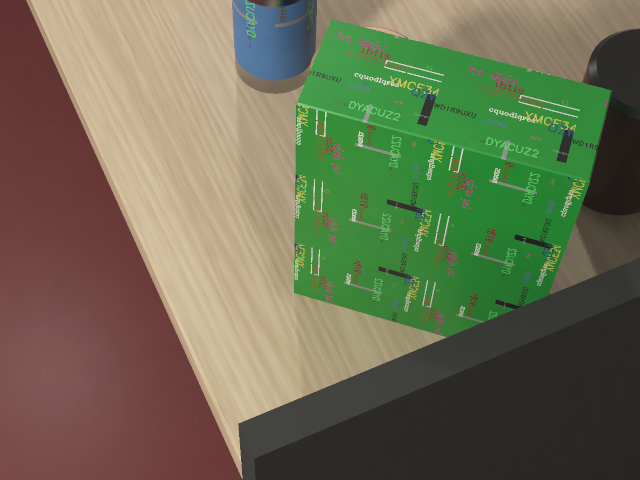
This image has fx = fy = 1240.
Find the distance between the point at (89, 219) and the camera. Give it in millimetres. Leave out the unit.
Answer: 1622
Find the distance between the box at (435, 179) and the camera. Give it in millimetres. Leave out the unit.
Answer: 643
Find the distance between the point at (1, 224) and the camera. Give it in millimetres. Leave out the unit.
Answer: 1614
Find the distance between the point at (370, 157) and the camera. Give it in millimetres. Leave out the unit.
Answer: 645
